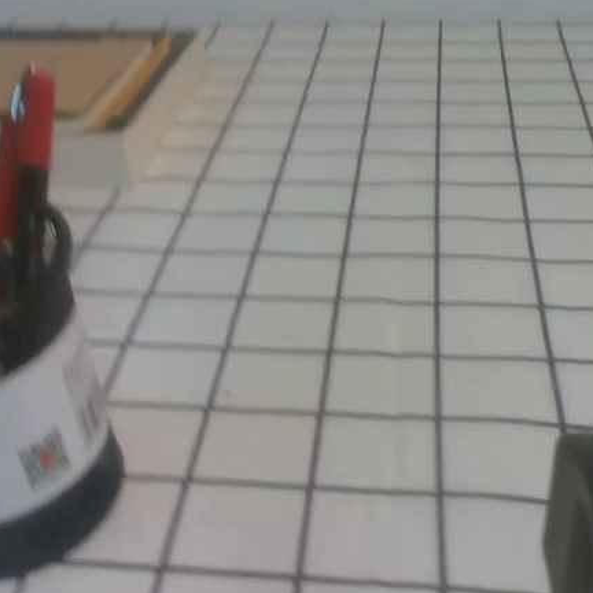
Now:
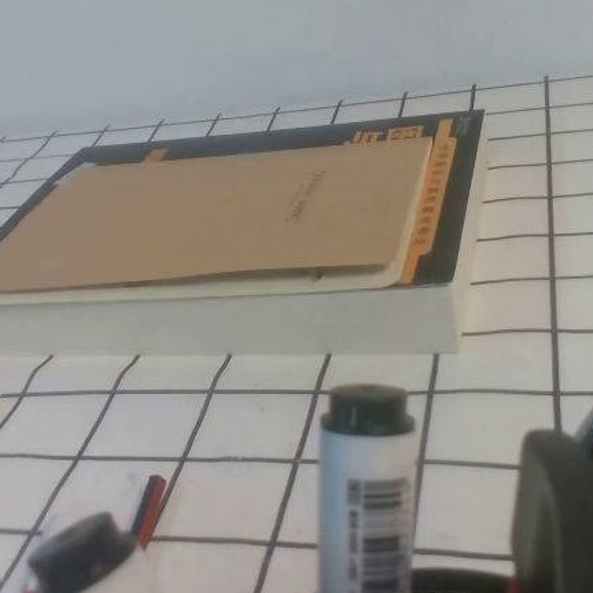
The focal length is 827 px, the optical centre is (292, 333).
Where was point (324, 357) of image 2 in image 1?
hidden
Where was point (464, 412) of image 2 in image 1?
[121, 217]
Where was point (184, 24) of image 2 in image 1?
out of view
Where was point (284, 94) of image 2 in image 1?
[71, 11]
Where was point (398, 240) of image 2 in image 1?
[95, 101]
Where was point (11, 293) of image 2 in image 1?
out of view
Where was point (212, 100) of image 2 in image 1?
[9, 10]
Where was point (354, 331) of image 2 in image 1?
[60, 164]
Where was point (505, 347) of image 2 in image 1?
[164, 184]
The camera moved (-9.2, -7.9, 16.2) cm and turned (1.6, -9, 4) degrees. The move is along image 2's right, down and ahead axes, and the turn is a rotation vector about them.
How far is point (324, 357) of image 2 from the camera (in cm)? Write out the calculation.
In image 1: hidden, so can't triangulate
Estimated depth: about 36.5 cm
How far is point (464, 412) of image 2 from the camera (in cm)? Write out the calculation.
In image 1: (121, 217)
Lens distortion: small
Without the rotation = (121, 217) rotated by (-1.6, 9, -4) degrees = (247, 250)
Parallax in x = 247 - 464 = -217 px
Pixels from centre = 247 - 292 = -45 px
Depth = (focal length * move right - pixels from centre * move ahead) / parallax = (827 * (-9.2) - (-45) * 16.2) / (-217) = (-7608.4 - (-729)) / (-217) = -6879.4 / (-217) = 31.7 cm
